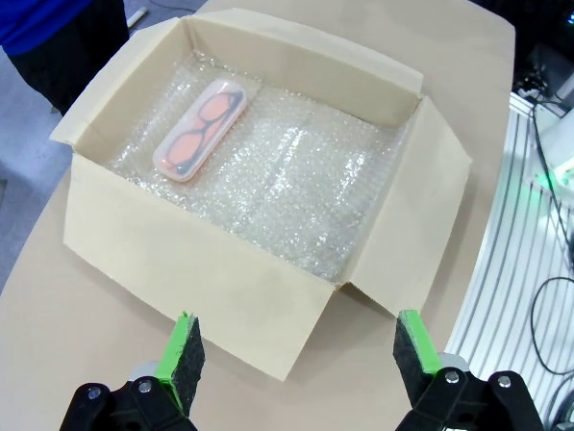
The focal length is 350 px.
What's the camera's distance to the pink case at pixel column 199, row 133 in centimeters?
45.0 centimeters
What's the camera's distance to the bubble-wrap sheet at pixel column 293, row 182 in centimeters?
44.5 centimeters
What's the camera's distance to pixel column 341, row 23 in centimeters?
56.4 centimeters
